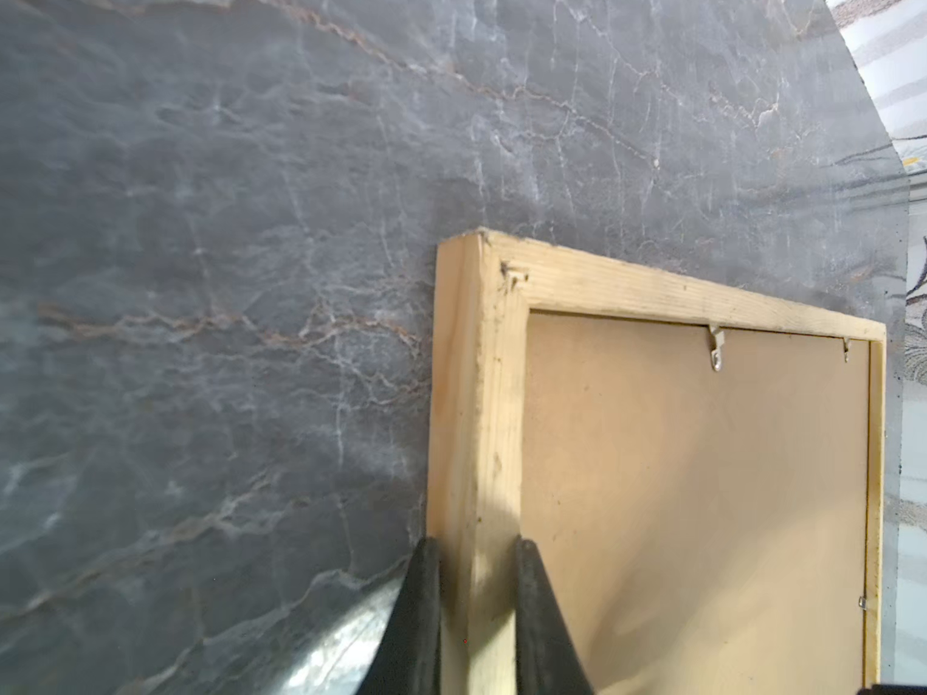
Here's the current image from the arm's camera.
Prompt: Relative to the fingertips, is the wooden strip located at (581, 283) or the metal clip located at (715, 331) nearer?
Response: the wooden strip

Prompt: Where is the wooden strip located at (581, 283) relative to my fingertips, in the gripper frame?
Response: right: 2.9 cm / up: 4.8 cm / forward: 4.1 cm

